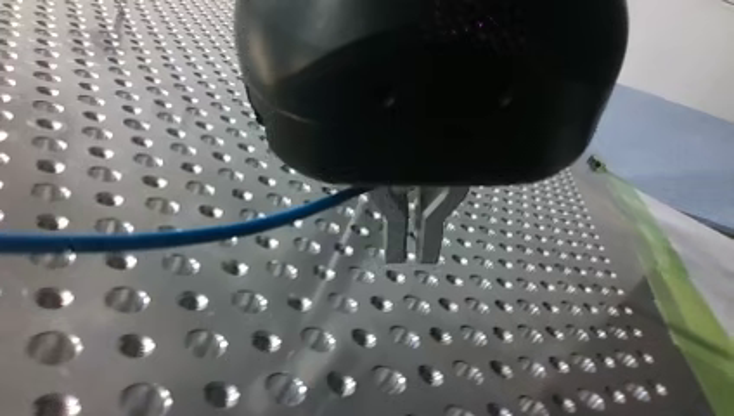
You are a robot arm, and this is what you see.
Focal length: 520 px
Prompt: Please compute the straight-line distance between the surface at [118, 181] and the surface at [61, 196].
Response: 1.8 centimetres

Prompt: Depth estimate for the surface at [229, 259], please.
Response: 14.5 centimetres

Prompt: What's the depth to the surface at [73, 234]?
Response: 12.6 centimetres

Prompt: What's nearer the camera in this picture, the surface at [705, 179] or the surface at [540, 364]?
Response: the surface at [540, 364]

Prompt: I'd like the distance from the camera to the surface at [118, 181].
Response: 15.6 centimetres

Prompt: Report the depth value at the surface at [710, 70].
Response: 117.8 centimetres

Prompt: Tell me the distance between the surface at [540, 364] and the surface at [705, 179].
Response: 74.0 centimetres

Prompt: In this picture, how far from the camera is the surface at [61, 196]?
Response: 14.0 centimetres

